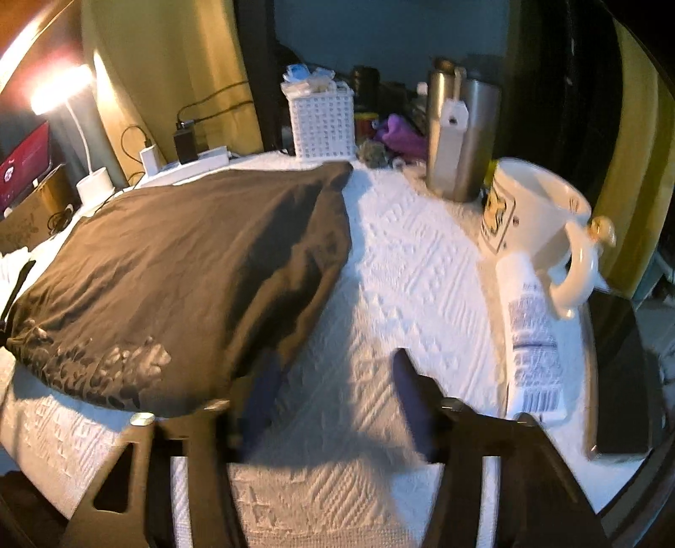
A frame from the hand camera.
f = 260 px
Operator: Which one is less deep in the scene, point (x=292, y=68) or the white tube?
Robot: white tube
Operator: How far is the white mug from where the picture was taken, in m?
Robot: 0.144
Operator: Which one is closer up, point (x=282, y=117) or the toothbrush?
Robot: toothbrush not found
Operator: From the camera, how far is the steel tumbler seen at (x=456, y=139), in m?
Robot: 0.209
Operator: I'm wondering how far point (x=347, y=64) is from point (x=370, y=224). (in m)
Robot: 0.700
